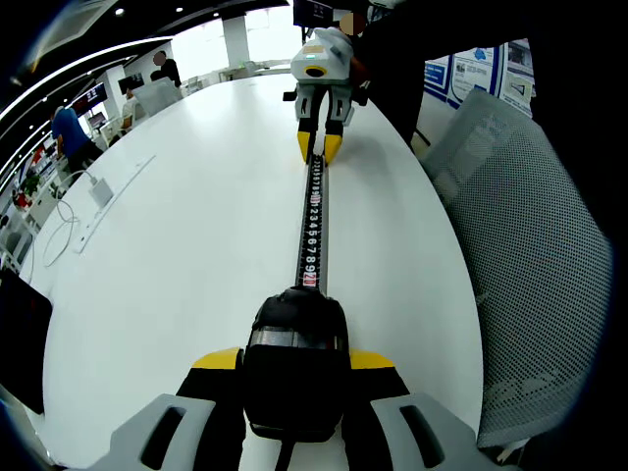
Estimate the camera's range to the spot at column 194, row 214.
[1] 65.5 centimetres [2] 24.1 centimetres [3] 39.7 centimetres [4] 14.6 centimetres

2

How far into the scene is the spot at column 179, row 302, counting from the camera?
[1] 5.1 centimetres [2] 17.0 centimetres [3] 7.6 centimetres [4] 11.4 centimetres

2

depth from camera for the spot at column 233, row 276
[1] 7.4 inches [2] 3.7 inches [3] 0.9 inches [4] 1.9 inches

1

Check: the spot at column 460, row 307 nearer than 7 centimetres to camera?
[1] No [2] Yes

1

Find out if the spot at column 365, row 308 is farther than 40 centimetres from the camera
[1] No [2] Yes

1

